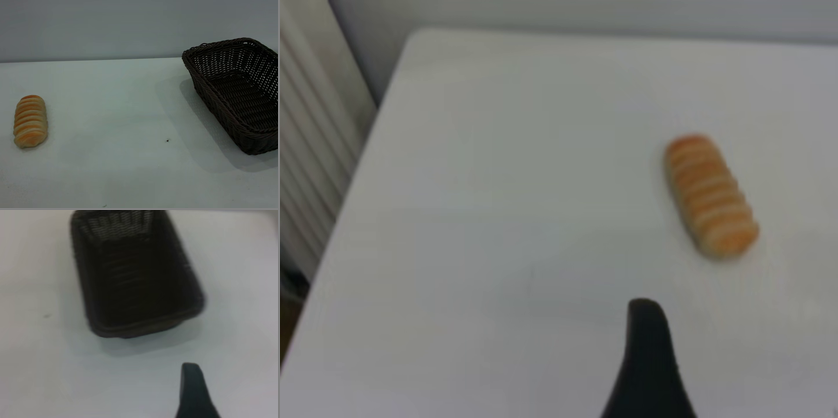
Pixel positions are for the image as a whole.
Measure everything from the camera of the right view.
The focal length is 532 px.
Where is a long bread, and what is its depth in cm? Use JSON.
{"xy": [712, 195], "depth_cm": 53.3}
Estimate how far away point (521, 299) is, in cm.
51.9
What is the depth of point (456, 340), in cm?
49.7
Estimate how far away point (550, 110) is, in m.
0.663
